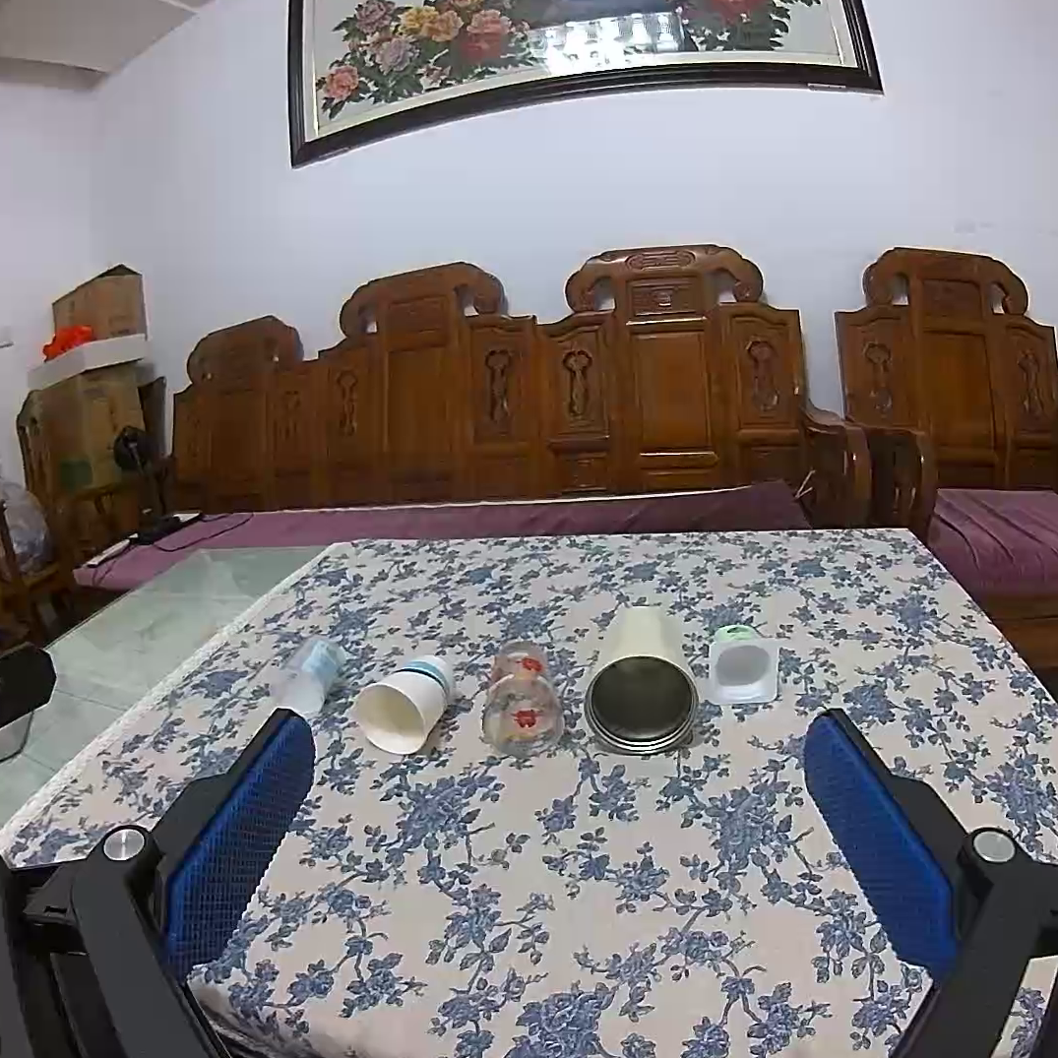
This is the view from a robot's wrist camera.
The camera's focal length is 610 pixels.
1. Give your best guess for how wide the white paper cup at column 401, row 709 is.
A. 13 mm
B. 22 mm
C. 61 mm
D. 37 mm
C. 61 mm
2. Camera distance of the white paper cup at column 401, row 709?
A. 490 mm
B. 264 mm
A. 490 mm
